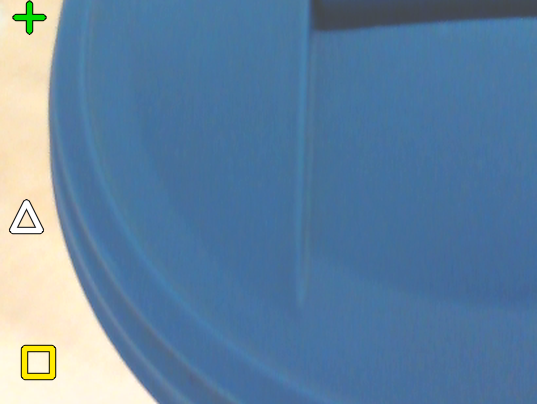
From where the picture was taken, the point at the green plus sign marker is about 0.425 m away.
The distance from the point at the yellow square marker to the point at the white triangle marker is 0.072 m.
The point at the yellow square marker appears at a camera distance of 0.378 m.
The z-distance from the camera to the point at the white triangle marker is 0.396 m.
